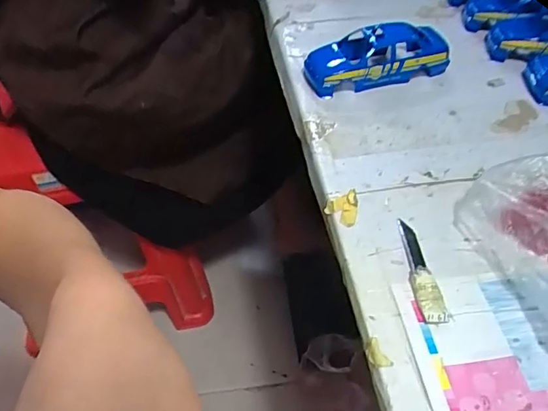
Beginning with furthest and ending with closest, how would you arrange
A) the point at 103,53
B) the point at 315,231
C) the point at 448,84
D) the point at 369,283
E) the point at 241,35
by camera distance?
the point at 315,231 > the point at 241,35 > the point at 103,53 > the point at 448,84 > the point at 369,283

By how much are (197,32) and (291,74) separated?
33.1 centimetres

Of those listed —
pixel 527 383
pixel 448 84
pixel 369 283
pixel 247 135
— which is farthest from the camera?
pixel 247 135

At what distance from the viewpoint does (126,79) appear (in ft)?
2.22

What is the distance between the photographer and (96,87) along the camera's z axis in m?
0.65

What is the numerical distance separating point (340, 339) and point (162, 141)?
19.72 inches

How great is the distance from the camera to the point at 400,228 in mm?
342

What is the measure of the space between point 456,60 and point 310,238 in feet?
2.15

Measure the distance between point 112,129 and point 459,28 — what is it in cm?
46.0

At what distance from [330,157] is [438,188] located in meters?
0.09

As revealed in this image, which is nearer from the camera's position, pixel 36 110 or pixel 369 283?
pixel 369 283

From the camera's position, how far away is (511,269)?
0.32 meters

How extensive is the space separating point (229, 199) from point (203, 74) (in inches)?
10.58

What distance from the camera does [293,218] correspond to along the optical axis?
42.92 inches

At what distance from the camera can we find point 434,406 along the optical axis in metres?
0.26

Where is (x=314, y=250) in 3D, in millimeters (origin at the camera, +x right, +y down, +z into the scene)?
(93, 104, 1132)

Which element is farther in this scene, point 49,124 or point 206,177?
point 206,177

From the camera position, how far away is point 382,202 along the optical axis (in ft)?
1.18

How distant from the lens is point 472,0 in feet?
1.95

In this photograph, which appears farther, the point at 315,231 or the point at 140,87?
the point at 315,231

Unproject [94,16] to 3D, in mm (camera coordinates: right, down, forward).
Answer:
(-222, -234, 609)

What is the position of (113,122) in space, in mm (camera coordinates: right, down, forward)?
(-215, -112, 662)

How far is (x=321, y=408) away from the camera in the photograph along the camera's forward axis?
966 mm
